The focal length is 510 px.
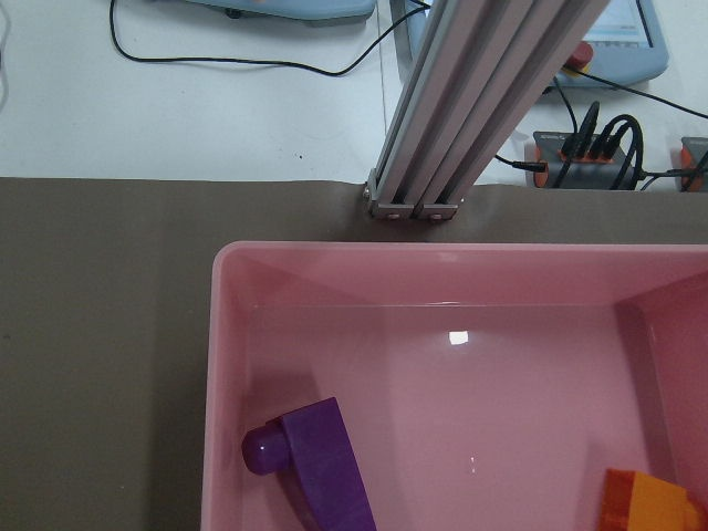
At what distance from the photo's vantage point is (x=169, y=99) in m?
0.525

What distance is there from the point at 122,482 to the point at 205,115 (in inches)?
14.00

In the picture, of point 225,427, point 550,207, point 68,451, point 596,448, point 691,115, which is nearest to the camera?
point 225,427

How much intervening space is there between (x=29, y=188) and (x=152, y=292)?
0.119 metres

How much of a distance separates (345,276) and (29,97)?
40.9 centimetres

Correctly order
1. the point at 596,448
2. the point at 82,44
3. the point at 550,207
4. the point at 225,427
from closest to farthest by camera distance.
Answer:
1. the point at 225,427
2. the point at 596,448
3. the point at 550,207
4. the point at 82,44

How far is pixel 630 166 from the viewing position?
523mm

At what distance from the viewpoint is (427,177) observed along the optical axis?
0.335 m

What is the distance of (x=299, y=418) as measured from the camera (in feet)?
1.012

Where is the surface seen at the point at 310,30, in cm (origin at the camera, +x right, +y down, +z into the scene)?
(-4.9, -26.5, 57.1)

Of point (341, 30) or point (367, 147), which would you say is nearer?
point (367, 147)

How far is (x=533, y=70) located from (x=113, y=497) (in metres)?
0.336

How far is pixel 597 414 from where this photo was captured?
1.205ft

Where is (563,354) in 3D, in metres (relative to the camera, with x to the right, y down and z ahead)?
(0.153, 0.063, 0.378)

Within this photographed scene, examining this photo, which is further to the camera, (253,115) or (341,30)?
(341,30)

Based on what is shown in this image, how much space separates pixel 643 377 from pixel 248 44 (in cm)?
49.3

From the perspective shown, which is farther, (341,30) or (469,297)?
(341,30)

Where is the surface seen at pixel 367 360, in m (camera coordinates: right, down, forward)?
(0.009, 0.064, 0.357)

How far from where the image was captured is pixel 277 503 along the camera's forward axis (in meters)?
0.323

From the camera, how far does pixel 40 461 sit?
314 mm

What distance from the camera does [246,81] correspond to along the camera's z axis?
0.543 m

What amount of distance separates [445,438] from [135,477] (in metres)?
0.200

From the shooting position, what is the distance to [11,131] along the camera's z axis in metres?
0.492
